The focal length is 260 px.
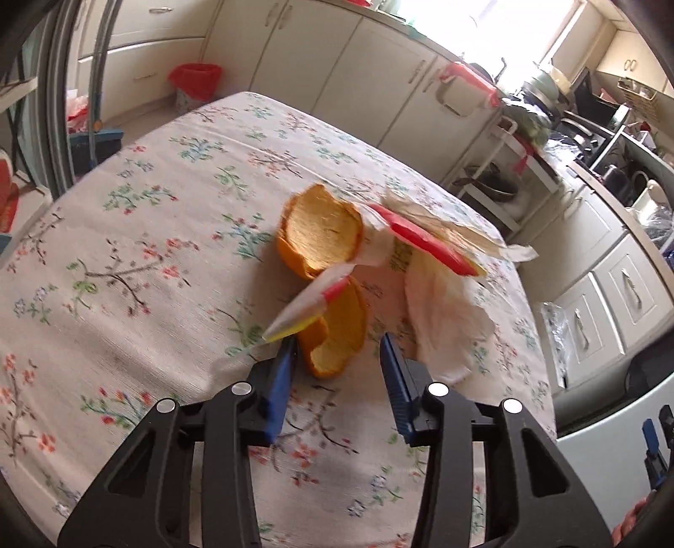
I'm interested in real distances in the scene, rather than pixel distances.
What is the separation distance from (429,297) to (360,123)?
1.147 meters

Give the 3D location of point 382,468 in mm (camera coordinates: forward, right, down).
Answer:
(103, 24, 99)

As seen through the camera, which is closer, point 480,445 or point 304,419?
point 304,419

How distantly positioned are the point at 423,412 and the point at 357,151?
0.320m

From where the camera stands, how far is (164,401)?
6.4 cm

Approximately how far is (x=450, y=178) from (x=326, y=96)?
2.317 feet

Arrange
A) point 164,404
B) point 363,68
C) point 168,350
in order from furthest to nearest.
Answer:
1. point 363,68
2. point 168,350
3. point 164,404

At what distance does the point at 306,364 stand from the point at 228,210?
11.2cm

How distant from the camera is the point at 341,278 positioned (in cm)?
11.6

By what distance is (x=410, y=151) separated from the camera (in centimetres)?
110.7

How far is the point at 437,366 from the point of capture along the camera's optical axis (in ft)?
0.462

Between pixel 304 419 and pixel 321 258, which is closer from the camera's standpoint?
pixel 304 419

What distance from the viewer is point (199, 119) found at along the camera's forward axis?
20.9cm

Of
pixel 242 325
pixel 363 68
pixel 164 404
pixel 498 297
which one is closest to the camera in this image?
pixel 164 404

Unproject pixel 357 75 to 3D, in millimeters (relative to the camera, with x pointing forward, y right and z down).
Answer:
(902, 100, -882)

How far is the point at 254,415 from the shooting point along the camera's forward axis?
0.069 meters

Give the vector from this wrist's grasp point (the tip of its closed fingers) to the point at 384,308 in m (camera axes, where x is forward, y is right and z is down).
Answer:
(0.043, 0.034, -0.011)

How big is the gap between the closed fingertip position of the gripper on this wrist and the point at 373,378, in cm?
3.3

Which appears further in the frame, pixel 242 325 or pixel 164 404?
pixel 242 325

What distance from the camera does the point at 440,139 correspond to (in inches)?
40.09

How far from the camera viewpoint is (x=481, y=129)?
0.919 meters

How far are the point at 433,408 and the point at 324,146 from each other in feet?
0.954

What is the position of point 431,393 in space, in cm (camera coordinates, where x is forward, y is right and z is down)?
(7.2, 3.1, 3.8)

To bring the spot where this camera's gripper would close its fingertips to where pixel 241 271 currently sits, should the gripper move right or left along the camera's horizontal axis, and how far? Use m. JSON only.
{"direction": "left", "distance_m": 0.053}

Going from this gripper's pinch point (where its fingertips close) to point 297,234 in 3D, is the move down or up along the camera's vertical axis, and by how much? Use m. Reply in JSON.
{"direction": "up", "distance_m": 0.057}

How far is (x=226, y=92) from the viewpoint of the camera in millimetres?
1030

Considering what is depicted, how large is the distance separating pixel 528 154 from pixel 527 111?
7.00 inches
